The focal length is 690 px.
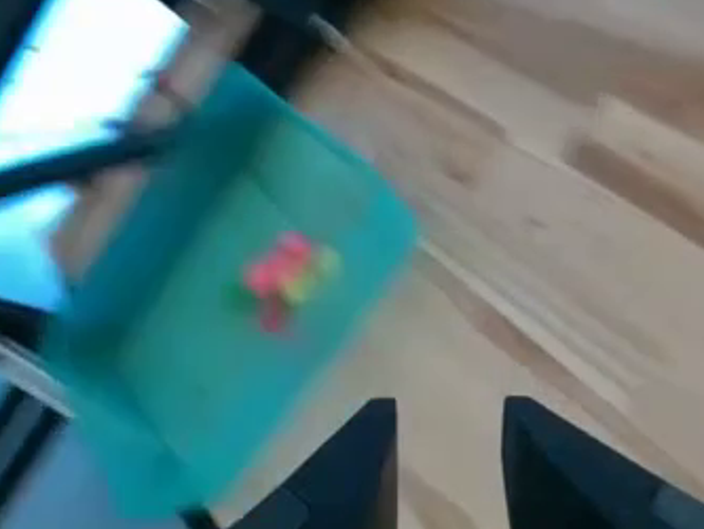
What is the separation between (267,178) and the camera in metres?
0.514

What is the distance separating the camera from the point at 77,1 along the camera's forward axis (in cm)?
77.8

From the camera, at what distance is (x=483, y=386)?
371mm

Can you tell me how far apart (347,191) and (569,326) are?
18.0 cm

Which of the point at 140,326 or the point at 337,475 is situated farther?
the point at 140,326

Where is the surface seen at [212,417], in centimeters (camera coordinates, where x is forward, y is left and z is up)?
(47.2, 9.5, -10.6)

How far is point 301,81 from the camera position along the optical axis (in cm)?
53.2

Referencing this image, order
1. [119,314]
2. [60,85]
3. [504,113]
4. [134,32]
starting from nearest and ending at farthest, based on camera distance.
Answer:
1. [504,113]
2. [119,314]
3. [134,32]
4. [60,85]

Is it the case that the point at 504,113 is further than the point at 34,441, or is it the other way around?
the point at 34,441

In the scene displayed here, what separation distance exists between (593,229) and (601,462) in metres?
0.303

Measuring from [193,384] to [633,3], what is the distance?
1.226 ft

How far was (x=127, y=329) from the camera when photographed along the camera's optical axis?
0.549 meters

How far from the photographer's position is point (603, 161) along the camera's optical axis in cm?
37.0

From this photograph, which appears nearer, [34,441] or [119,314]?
[119,314]

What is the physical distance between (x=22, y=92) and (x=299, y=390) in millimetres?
549

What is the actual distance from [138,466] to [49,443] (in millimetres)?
181

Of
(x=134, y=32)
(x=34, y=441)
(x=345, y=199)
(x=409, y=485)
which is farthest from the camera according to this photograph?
(x=134, y=32)

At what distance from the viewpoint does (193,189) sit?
0.519 m

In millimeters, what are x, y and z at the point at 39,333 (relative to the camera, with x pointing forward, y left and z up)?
(514, 229, -51)

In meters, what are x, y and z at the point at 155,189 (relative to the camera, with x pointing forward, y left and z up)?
(0.505, 0.140, 0.053)

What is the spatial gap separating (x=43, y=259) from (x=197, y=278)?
20.9cm

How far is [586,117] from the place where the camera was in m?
0.384

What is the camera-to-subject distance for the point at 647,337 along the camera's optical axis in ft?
1.077
